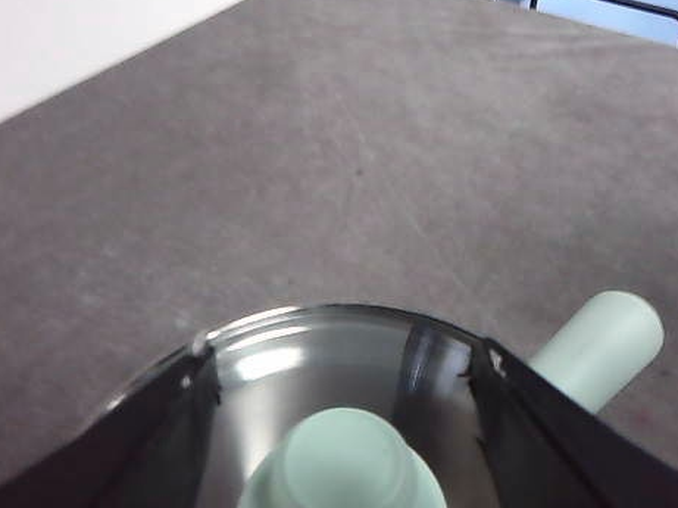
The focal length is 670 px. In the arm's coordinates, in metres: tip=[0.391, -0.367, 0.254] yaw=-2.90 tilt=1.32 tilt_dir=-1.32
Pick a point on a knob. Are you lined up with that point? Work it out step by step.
Knob: at (343, 496)
Where the gripper would land, going straight down: (358, 474)
Offset right in the picture: about -0.003 m
Offset up in the picture: about -0.004 m
Picture right, in the arm's axes = (cos(yaw), sin(yaw)) = (cos(-2.90), sin(-2.90)) = (-0.971, -0.239)
Picture up, in the arm's axes = (-sin(yaw), cos(yaw)) = (0.239, -0.971)
Move = offset right * picture right + offset up * picture up = -0.003 * (-0.971, -0.239) + (-0.004) * (0.239, -0.971) = (0.002, 0.005) m
Goal = tip + move = (0.391, -0.367) + (0.002, 0.005) = (0.393, -0.362) m
Distance to move = sqrt(0.002^2 + 0.005^2) = 0.005 m
Lined up (within 0.02 m)? 0.005 < 0.02, so yes
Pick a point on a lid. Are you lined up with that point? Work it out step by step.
Lid: at (308, 364)
Where the gripper would land, going straight down: (358, 474)
Offset right in the picture: about -0.018 m
Offset up in the picture: about 0.072 m
Picture right, in the arm's axes = (cos(yaw), sin(yaw)) = (cos(-2.90), sin(-2.90)) = (-0.971, -0.239)
Picture up, in the arm's axes = (-sin(yaw), cos(yaw)) = (0.239, -0.971)
Move = offset right * picture right + offset up * picture up = -0.018 * (-0.971, -0.239) + 0.072 * (0.239, -0.971) = (0.035, -0.066) m
Goal = tip + move = (0.391, -0.367) + (0.035, -0.066) = (0.426, -0.433) m
Distance to move = sqrt(0.035^2 + (-0.066)^2) = 0.075 m
Lined up (within 0.02 m)? 0.075 >= 0.02, so no
